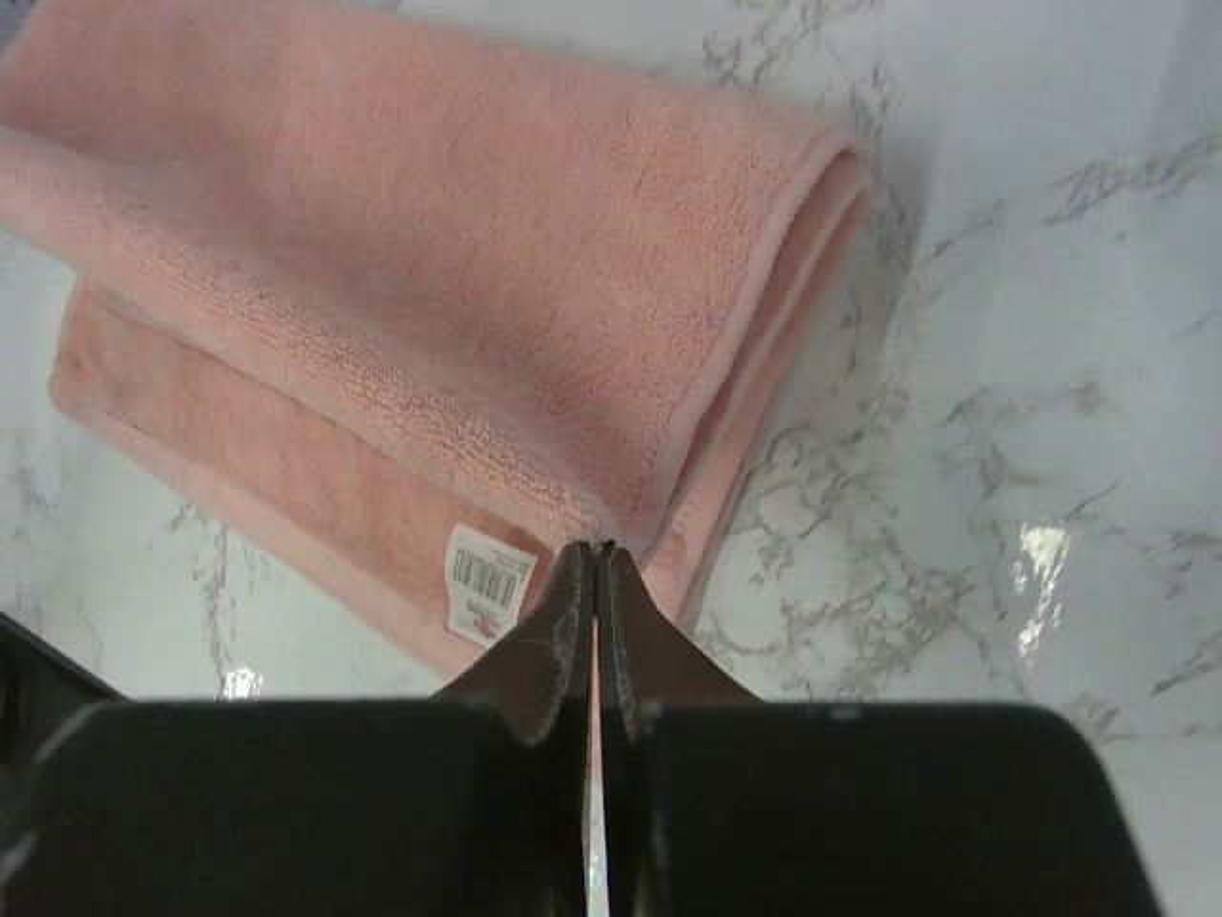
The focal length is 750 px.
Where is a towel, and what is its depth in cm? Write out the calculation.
Location: (422, 285)
Opposite edges: (73, 267), (759, 421)
Size in pixels = √((759 − 73)² + (421 − 267)²) = 703 px
Real size ≈ 20.7 cm
Depth = focal length × real size / size in pixels = 750 × 20.7 / 703 = 22.1 cm
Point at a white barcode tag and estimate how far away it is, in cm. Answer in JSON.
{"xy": [489, 572], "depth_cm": 23.7}
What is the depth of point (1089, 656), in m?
0.190
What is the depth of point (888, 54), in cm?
20.9
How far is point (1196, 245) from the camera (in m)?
0.179
